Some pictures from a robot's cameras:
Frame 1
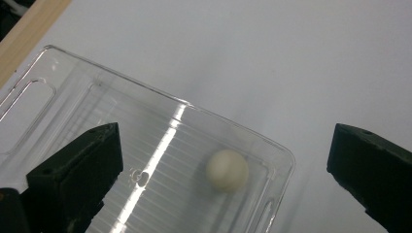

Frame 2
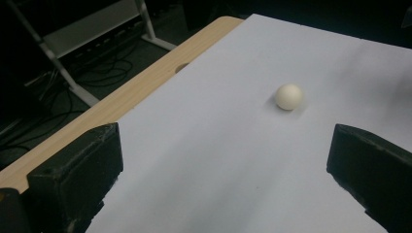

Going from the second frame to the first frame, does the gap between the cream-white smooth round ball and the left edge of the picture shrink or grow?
shrink
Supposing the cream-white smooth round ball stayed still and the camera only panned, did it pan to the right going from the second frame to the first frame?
yes
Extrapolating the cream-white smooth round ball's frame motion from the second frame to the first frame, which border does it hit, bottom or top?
bottom
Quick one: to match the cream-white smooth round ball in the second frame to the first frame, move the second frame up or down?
down
